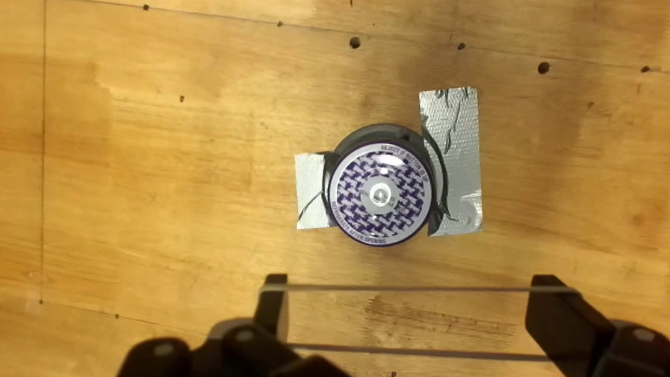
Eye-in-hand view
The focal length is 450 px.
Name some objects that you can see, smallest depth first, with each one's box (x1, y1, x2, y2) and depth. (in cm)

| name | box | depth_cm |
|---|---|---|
| silver duct tape | [419, 87, 483, 236] | 39.4 |
| silver duct tape | [295, 153, 336, 229] | 42.0 |

